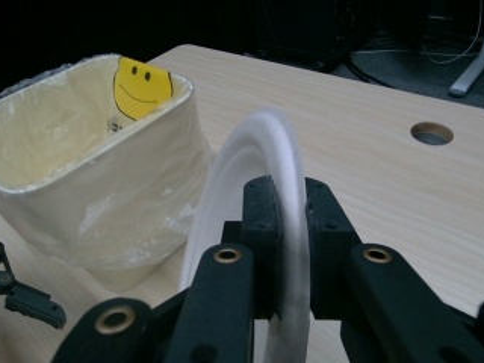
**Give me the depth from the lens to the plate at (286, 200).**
8.6 centimetres

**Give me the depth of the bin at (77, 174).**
20.8 centimetres

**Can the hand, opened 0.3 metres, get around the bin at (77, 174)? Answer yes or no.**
yes

